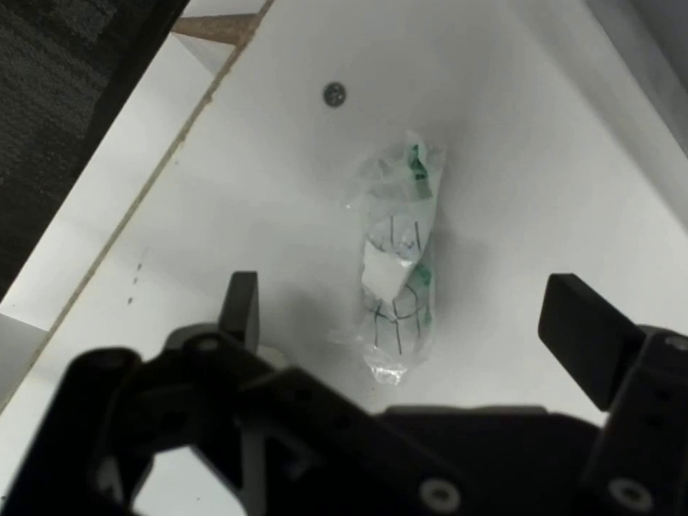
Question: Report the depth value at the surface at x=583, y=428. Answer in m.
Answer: 0.094m

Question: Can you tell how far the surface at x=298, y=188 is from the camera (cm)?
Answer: 18.3cm

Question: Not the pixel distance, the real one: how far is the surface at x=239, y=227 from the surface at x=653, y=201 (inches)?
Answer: 7.4in

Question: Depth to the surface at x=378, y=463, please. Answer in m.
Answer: 0.073m

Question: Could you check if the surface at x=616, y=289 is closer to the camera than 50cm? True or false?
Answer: true

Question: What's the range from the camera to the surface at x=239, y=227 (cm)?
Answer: 18.0cm

